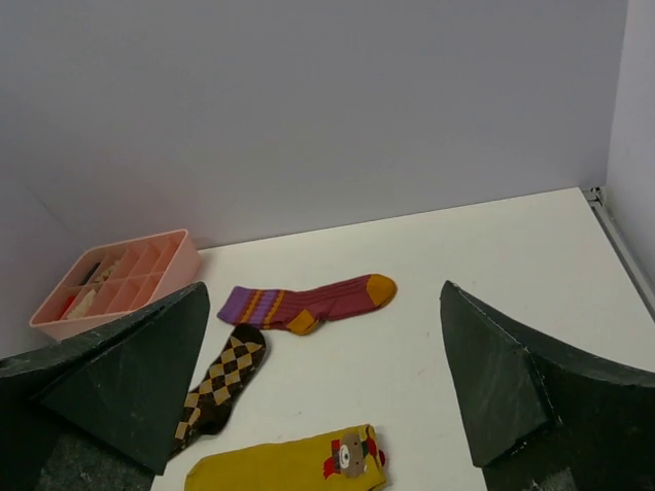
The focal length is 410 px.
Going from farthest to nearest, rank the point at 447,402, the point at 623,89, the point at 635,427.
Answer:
the point at 623,89 → the point at 447,402 → the point at 635,427

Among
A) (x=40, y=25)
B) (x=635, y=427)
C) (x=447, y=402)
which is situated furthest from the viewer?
(x=40, y=25)

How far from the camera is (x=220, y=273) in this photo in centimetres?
88.6

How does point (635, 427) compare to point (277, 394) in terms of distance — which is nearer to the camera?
point (635, 427)

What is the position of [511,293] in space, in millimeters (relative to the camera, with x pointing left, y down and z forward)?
(-280, 74, 610)

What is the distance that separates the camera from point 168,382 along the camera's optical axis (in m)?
0.117

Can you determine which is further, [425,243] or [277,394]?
[425,243]

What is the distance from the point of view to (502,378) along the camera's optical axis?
0.299 feet

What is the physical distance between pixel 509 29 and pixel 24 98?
86.4cm

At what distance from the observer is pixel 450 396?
52.7 cm

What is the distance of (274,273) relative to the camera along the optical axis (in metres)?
0.827

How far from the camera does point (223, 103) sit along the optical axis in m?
0.721

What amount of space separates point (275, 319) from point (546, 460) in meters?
0.663

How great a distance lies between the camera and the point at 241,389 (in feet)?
2.112

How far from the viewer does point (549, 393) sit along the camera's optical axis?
0.071 m

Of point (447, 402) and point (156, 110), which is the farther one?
point (156, 110)

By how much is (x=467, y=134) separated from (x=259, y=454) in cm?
60.1

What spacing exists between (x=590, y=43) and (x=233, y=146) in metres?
0.610

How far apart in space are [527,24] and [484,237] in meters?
0.337

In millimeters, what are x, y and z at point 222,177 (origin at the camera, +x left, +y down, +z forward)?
(214, -139, 833)

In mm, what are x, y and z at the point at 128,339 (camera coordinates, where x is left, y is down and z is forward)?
(47, 22, 95)

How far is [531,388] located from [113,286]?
3.149 feet

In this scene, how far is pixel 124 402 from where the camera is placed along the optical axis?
9.3cm
